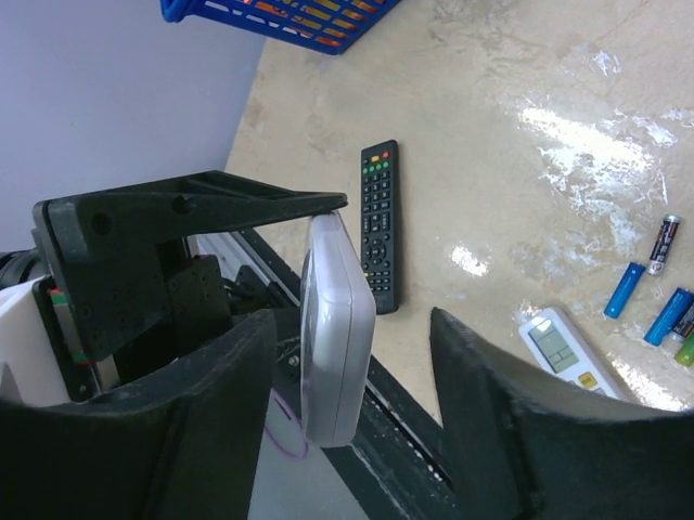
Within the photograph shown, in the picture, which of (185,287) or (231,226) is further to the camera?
(185,287)

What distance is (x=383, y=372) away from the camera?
472mm

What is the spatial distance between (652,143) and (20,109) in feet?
2.250

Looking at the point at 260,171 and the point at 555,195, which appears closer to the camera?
the point at 555,195

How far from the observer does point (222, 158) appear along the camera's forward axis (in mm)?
728

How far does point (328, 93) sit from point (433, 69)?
6.28 inches

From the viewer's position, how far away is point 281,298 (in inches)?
23.70

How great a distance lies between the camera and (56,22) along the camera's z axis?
0.509m

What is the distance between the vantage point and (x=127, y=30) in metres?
0.555

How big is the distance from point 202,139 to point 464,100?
457 millimetres

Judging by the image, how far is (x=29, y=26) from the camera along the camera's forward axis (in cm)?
49.8

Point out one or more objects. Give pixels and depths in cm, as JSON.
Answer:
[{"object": "remote control", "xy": [335, 325], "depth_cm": 11.9}, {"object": "batteries", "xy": [667, 317], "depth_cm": 28.5}]

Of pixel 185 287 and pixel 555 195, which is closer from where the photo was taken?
pixel 185 287

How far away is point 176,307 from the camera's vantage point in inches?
7.89

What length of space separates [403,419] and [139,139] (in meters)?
0.548

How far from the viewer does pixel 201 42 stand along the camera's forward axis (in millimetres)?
611

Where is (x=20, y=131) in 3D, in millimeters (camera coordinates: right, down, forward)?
(-434, -175, 545)

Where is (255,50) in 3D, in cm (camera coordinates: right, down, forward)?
(-15.5, -33.6, 65.7)
